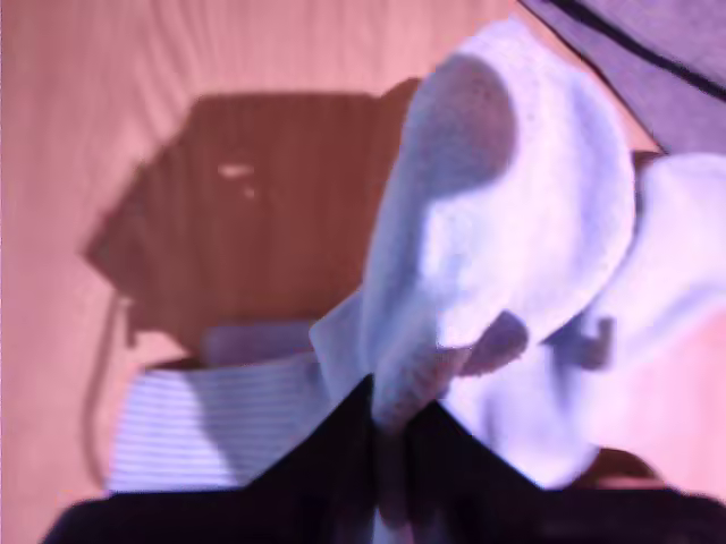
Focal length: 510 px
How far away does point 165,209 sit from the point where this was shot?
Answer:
approx. 23.5 cm
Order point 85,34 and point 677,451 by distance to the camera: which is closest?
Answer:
point 677,451
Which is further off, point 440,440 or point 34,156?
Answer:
point 34,156
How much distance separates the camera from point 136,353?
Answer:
approx. 23.9 cm
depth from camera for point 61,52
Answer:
approx. 24.1 cm
